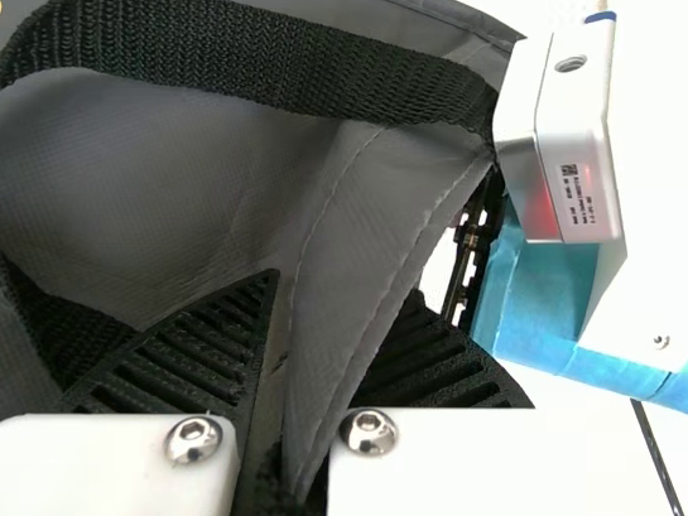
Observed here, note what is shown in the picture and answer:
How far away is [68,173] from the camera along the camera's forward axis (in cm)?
16.4

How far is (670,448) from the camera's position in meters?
0.503

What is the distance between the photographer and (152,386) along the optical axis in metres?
0.082

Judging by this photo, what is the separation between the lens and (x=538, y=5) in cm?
53.8
